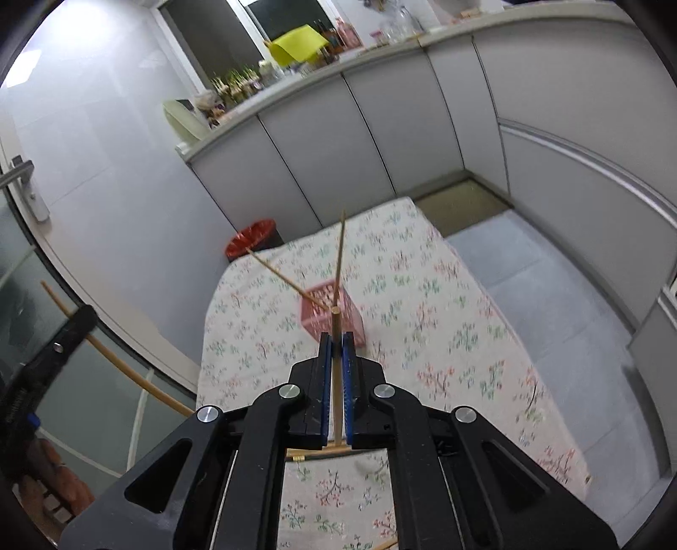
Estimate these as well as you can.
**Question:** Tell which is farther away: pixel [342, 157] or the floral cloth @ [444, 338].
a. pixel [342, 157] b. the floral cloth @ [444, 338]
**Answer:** a

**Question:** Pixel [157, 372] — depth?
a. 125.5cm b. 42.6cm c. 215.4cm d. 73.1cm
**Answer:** b

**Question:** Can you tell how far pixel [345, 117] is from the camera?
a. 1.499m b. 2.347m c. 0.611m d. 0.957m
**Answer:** d

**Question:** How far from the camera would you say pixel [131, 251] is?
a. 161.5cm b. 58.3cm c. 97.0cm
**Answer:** b

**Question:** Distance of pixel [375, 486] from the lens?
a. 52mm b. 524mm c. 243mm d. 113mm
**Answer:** c

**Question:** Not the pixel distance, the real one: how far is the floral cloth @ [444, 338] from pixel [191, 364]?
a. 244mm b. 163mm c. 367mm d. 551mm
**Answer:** d

